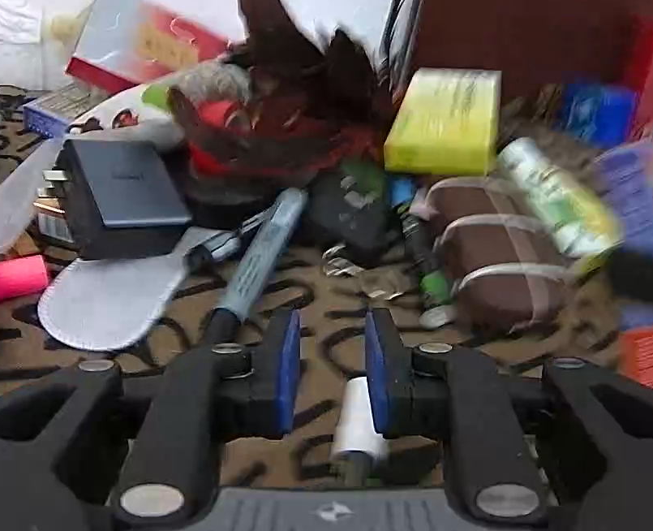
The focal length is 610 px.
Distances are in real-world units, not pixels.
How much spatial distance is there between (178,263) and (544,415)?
10.23 inches

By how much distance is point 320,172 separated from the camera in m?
0.354

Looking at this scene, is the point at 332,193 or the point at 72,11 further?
the point at 72,11

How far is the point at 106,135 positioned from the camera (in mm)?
329

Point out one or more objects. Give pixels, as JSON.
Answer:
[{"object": "chalk marker", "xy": [358, 427]}]

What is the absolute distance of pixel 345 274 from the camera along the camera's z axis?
34.4 cm

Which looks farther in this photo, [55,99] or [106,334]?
[55,99]

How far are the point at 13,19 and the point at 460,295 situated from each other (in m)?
0.412

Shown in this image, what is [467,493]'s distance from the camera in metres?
0.065

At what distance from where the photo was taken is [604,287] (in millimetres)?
379

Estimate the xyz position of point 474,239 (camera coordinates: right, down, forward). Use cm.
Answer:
(8.2, -1.3, 33.1)

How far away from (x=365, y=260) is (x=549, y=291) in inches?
4.20

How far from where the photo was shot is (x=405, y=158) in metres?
0.383

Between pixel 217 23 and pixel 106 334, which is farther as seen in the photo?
pixel 217 23

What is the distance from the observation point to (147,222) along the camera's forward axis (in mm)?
295

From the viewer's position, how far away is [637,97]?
56.2 centimetres

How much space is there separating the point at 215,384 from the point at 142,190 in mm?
229

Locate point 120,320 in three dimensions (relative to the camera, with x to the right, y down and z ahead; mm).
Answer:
(-99, 28, 281)
